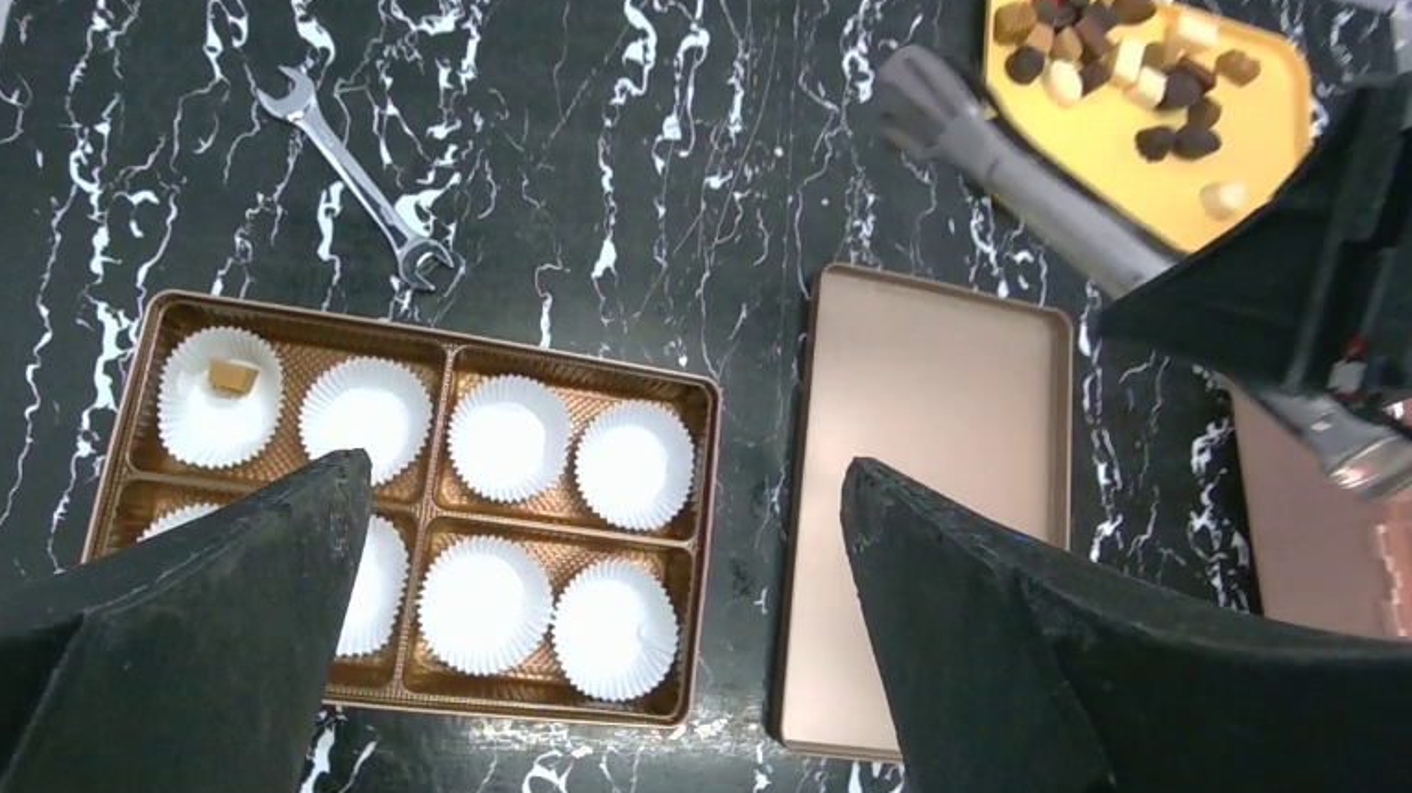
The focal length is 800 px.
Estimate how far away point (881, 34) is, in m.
0.61
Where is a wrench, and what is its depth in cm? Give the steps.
Position in the image: (294, 107)
Edge pixels: (288, 95), (427, 266)
Apparent span = sqrt((427 - 288)^2 + (266 - 95)^2) = 220 px
Actual span ≈ 14.2 cm
Distance = focal length * actual span / apparent span = 800 * 14.2 / 220 = 51.6 cm
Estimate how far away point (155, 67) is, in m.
0.49
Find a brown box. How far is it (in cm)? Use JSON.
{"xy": [397, 679], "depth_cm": 41.5}
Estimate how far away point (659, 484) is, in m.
0.48
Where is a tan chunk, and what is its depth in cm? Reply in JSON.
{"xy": [229, 375], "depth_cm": 44.8}
